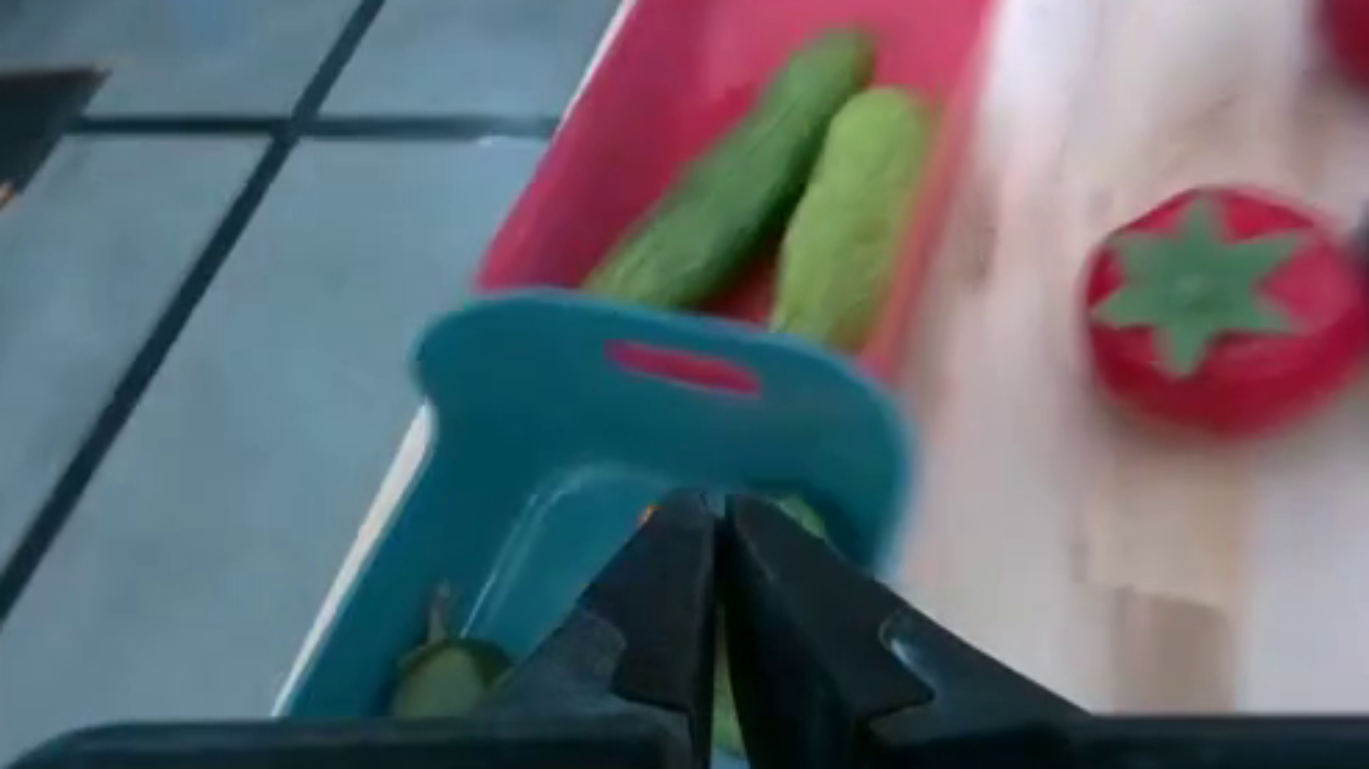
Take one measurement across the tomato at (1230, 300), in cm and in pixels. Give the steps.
True size ~ 6.2 cm
Endpoints: (1230, 190), (1230, 434)
Apparent size = 434 - 190 = 244 px
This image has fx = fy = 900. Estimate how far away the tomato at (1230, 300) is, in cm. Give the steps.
Depth = focal length * true size / apparent size = 900 * 6.2 / 244 = 22.9 cm
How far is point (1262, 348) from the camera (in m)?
0.212
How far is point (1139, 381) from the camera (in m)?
0.231
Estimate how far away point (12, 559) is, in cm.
148.1
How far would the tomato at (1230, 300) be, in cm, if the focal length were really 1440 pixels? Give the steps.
Depth = focal length * true size / apparent size = 1440 * 6.2 / 244 = 36.6 cm
